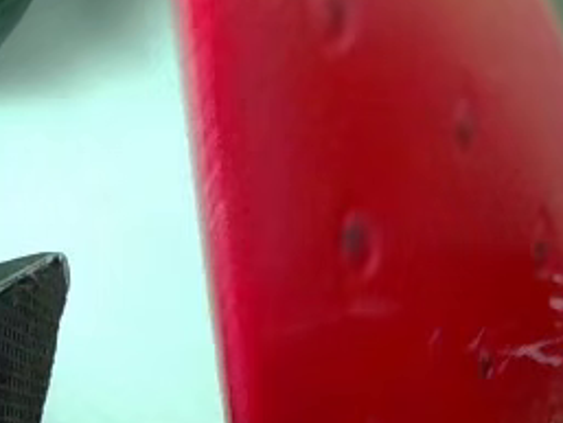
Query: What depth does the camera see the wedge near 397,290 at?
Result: 7.0 cm
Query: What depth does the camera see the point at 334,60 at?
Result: 6.5 cm
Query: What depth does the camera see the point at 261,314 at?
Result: 6.3 cm
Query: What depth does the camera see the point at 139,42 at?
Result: 12.1 cm
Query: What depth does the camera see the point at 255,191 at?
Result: 6.2 cm
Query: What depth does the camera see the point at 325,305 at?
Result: 6.5 cm
